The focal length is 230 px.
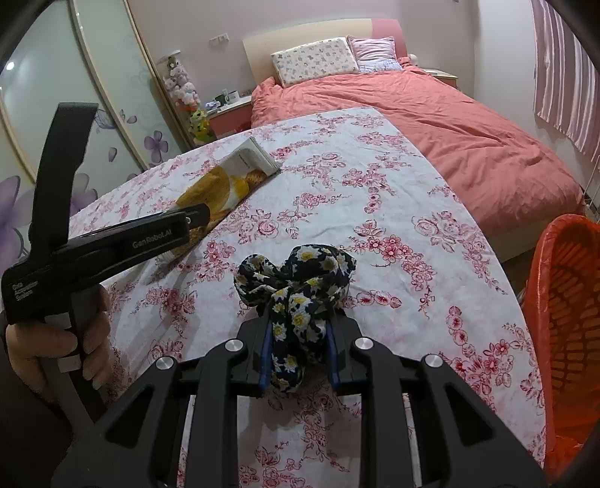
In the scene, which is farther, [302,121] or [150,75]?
[150,75]

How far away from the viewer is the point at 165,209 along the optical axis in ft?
0.792

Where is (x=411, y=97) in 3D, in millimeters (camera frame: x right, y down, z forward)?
(627, -821, 1002)

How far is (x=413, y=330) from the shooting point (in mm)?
109

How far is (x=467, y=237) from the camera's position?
0.437 feet

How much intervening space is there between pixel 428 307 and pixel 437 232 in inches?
2.29

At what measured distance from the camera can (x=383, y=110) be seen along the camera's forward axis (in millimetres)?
923

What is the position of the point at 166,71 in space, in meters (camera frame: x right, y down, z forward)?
(-1.165, -1.510, 1.343)

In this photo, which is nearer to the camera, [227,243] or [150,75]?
[227,243]

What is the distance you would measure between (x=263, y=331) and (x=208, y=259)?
10.8 cm

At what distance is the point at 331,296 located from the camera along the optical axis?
0.329 ft

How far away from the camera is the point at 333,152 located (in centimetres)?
23.3

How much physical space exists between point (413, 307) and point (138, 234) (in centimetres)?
15.2

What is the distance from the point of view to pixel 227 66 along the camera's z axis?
5.067ft

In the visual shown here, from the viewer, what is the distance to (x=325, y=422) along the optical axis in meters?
0.087

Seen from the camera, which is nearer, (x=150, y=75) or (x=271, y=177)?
(x=271, y=177)

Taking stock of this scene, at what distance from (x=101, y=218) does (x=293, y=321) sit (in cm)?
42.3
